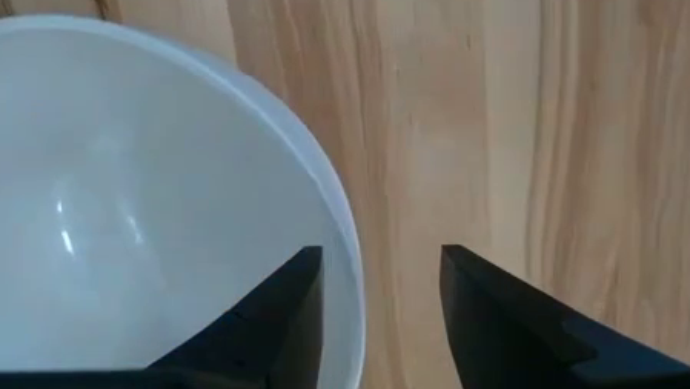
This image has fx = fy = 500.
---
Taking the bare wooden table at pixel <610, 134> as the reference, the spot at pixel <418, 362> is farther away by 4.6cm.
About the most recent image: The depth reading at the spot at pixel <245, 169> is 17.5cm.
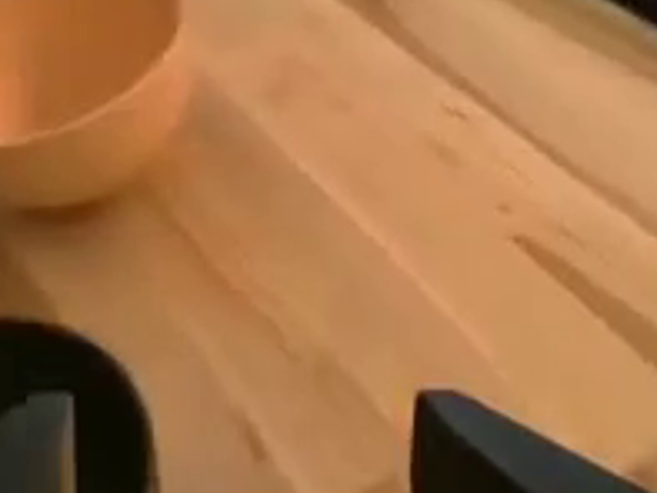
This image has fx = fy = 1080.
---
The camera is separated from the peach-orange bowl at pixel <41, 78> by 57.4cm.
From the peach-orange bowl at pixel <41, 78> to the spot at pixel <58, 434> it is 51.0cm.
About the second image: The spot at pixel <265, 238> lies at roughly 50.5cm from the camera.
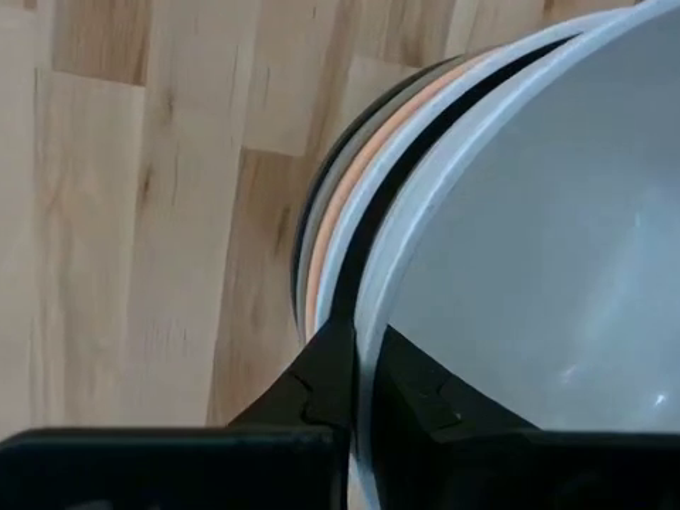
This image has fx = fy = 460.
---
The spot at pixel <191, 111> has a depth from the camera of 19.7cm.
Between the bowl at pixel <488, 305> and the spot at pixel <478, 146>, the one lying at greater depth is the bowl at pixel <488, 305>.
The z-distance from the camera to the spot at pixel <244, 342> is 23.3cm.
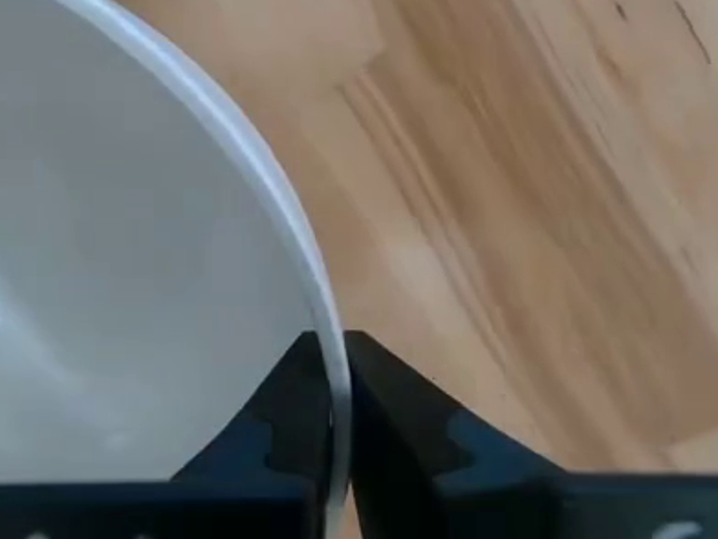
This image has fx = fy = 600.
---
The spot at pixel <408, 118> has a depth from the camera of 21.2cm.
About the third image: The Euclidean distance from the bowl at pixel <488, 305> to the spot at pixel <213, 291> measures 14.0cm.
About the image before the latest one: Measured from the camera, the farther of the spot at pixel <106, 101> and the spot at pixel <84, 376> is the spot at pixel <84, 376>.
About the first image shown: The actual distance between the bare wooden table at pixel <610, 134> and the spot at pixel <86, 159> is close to 18.6cm.
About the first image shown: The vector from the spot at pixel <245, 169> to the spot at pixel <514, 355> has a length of 12.3cm.
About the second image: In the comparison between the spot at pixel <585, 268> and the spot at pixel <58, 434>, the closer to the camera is the spot at pixel <58, 434>.
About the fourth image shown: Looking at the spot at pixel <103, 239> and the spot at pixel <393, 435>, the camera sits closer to the spot at pixel <393, 435>.
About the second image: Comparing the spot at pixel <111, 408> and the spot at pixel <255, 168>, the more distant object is the spot at pixel <255, 168>.
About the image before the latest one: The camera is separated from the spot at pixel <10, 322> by 20.6cm.
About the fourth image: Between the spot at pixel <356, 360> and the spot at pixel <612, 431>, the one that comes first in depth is the spot at pixel <356, 360>.
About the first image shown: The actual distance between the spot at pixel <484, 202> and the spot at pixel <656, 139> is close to 6.1cm.
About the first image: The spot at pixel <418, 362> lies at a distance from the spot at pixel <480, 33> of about 13.7cm.
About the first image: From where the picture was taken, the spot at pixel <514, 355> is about 7.2cm away.
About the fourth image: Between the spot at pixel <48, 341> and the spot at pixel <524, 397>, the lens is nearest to the spot at pixel <48, 341>.
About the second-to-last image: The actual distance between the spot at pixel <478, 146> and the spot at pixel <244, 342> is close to 18.1cm.
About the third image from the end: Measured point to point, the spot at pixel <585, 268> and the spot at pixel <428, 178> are 8.7cm apart.
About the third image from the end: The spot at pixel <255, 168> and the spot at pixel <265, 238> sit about 5.1cm from each other.
